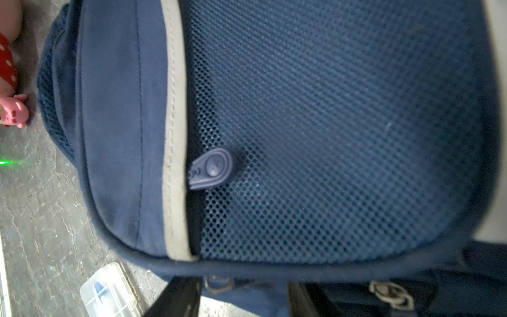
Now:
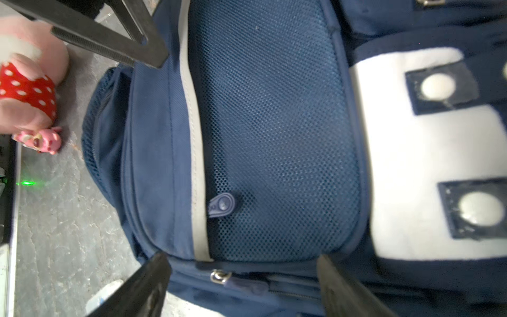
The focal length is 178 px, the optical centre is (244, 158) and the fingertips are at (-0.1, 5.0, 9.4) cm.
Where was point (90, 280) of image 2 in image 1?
[83, 263]
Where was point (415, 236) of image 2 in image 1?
out of view
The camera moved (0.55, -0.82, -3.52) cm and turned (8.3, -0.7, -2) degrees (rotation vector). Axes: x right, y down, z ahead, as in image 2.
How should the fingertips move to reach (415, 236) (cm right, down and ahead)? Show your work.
Same point in image 1: out of view, so can't triangulate
Depth by eye ≈ 8.6 cm
Right of the camera ≈ 8.3 cm
Down from the camera ≈ 3.6 cm
From the fingertips = (right, down, depth) - fingertips = (8.3, 3.6, 8.6) - (-0.1, 5.0, 9.4) = (8.4, -1.4, -0.8) cm
Would closing now pinch that exact spot? no
